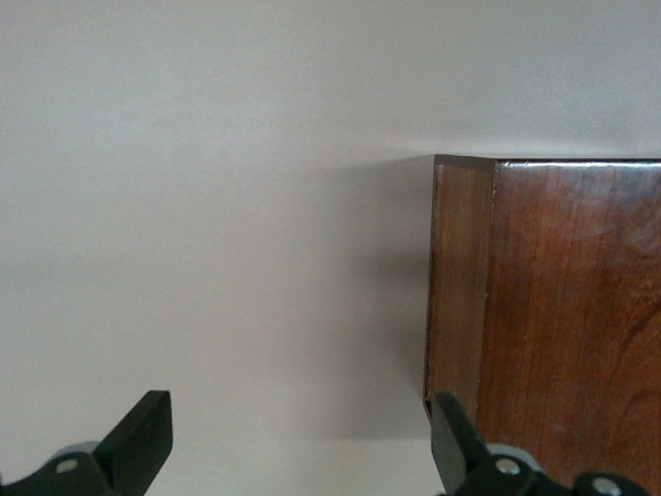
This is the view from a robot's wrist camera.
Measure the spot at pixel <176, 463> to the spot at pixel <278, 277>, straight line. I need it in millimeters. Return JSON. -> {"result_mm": 333}
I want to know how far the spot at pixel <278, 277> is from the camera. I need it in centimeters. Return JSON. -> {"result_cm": 59.7}
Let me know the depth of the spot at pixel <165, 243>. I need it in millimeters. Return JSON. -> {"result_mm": 587}
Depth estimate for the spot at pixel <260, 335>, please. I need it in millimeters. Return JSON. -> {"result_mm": 615}
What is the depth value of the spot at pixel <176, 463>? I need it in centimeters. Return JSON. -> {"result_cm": 66.1}
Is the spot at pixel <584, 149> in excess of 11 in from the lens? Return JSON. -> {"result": true}
